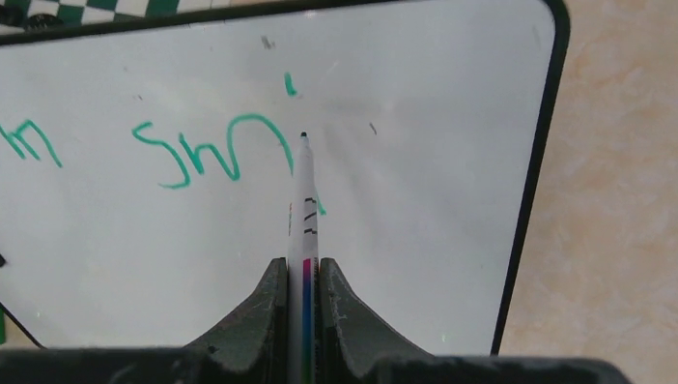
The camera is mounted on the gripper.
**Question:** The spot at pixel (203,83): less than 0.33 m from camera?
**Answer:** yep

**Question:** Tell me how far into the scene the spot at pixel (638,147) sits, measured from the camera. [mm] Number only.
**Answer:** 375

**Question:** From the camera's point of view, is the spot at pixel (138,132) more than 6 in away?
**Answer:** yep

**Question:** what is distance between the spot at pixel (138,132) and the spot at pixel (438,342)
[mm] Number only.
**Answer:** 241

